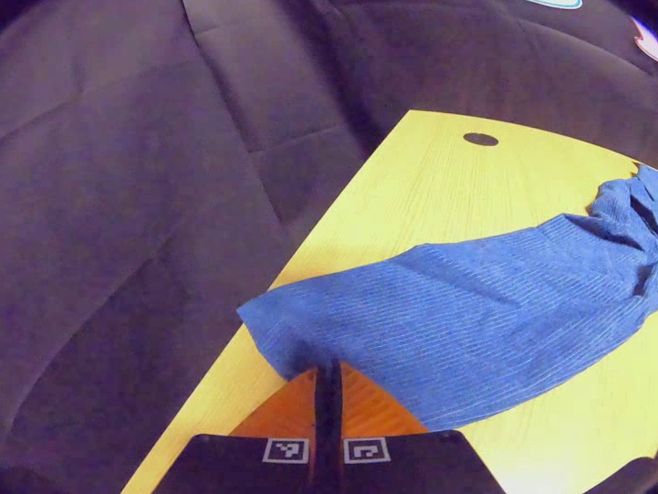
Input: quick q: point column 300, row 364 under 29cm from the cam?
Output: yes
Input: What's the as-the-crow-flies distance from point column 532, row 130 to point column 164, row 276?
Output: 80.3cm
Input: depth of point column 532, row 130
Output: 43.5cm
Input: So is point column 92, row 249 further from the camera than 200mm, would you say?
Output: yes
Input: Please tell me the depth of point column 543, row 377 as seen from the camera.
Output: 11.0cm
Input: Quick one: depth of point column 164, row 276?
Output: 50.5cm
